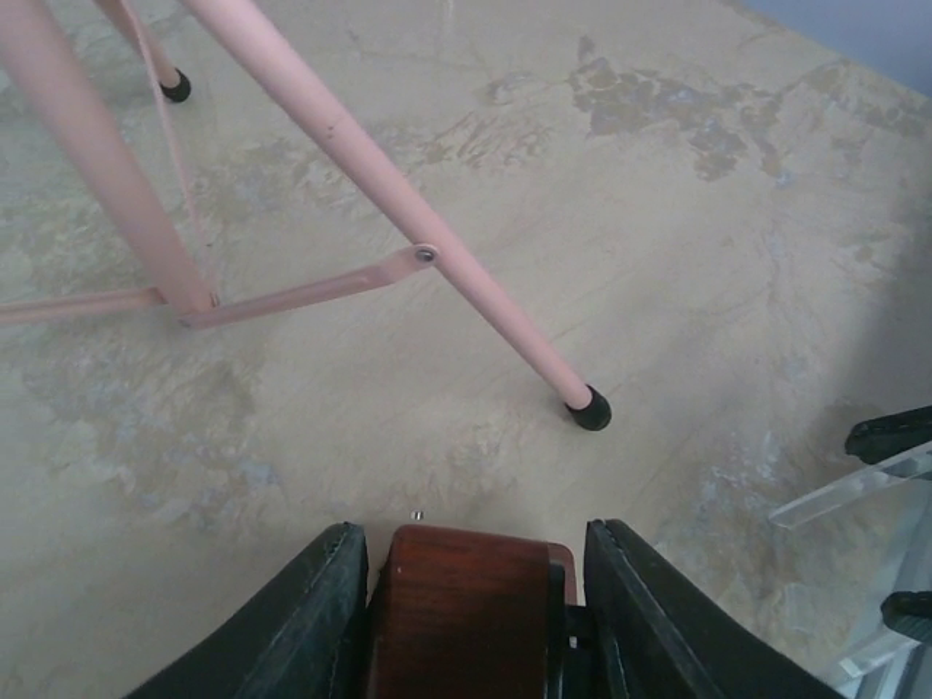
Operator: What's the spacing between the jaw tips and the pink stand near column 37, row 57?
Robot: roughly 17.5 cm
